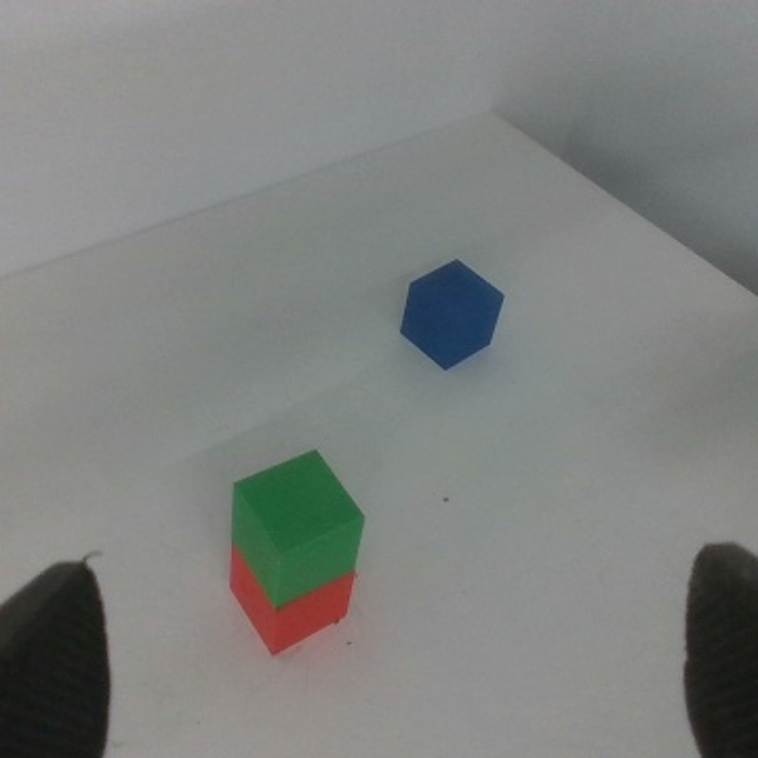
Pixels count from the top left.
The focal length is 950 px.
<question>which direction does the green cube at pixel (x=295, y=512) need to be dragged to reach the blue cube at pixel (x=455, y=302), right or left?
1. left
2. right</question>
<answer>2.</answer>
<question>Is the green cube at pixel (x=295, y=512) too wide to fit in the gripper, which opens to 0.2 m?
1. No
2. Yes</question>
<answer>1.</answer>
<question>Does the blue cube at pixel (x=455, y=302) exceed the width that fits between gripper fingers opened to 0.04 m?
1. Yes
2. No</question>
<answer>1.</answer>
